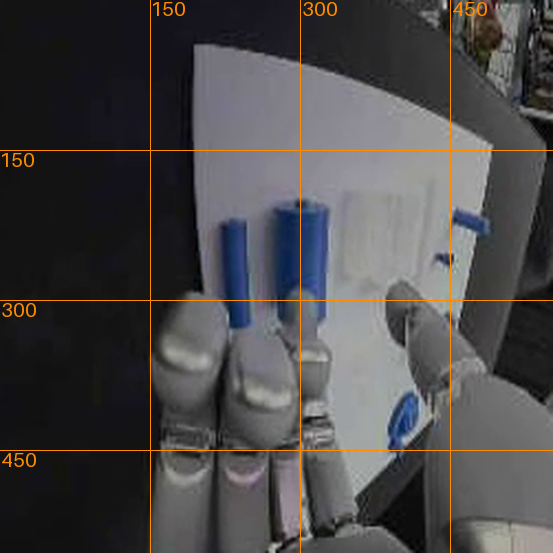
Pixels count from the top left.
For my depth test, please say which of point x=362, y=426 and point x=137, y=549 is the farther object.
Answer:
point x=362, y=426
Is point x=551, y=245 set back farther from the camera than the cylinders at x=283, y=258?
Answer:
yes
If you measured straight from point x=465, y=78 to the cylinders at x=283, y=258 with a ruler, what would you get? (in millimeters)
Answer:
around 264 millimetres
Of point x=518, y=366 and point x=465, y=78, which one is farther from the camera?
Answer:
point x=518, y=366
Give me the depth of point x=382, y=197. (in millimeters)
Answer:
around 234 millimetres
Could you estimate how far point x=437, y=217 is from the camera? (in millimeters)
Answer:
around 280 millimetres
